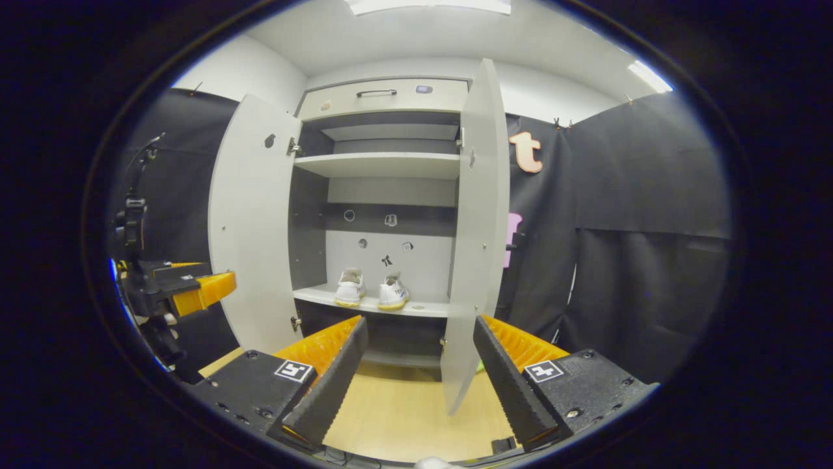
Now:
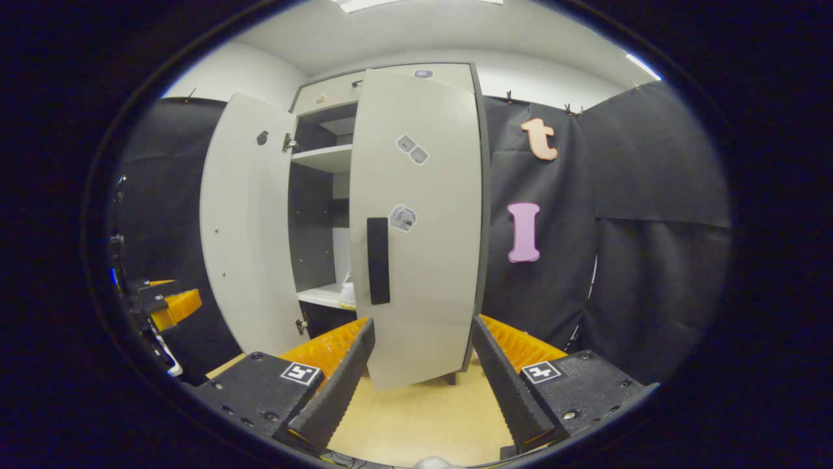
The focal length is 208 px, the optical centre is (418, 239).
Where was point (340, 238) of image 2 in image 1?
[333, 240]
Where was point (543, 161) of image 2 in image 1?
[527, 174]
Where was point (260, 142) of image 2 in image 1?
[267, 145]
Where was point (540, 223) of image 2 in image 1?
[522, 232]
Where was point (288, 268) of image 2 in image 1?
[286, 266]
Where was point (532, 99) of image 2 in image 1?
[522, 113]
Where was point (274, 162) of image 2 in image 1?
[279, 165]
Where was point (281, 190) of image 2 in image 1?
[283, 192]
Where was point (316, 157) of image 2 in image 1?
[319, 162]
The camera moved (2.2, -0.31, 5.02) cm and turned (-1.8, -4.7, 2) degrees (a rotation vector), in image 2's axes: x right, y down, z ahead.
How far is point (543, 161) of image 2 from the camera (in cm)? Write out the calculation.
In image 1: (527, 174)
Lens distortion: too large to triangulate
Depth ≈ 83.3 cm
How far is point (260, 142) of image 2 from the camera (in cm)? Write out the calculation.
In image 1: (267, 145)
Lens distortion: too large to triangulate
Depth ≈ 32.2 cm
